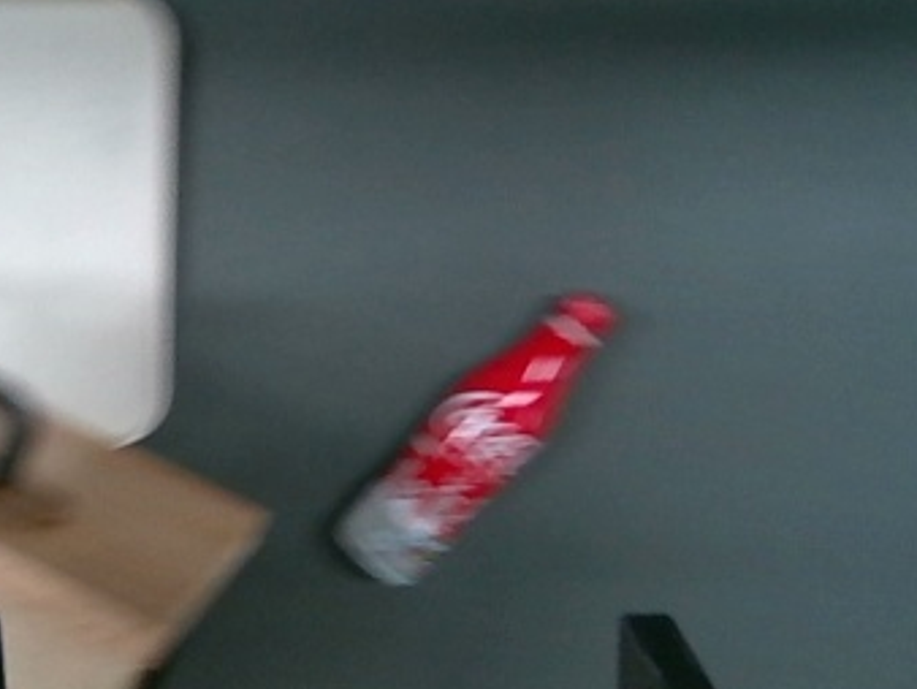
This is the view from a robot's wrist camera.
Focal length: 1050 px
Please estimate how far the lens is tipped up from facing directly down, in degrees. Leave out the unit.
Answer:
7
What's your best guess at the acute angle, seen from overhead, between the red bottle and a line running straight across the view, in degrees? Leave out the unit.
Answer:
50
